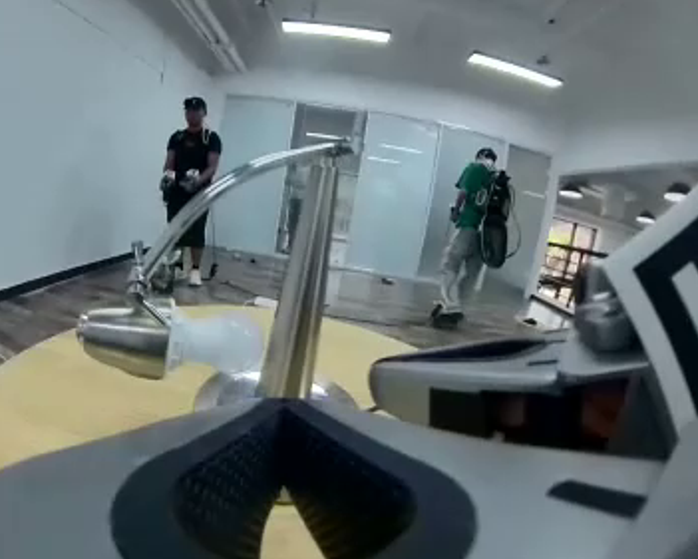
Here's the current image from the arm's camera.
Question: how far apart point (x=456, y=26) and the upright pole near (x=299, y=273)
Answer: ~486 centimeters.

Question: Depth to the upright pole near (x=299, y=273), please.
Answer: ~22 centimeters.

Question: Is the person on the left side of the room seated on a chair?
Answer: No, the person on the left is standing.

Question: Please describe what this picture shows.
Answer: The picture shows a metallic desk lamp with a white bulb on a pale yellow tabletop, seen past a grey gripper, with two people standing in a room with frosted glass panels behind it.

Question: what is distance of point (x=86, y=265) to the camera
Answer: ~205 centimeters.

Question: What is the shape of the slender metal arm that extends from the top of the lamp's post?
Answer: The metal arm is curved in the form of an arc.

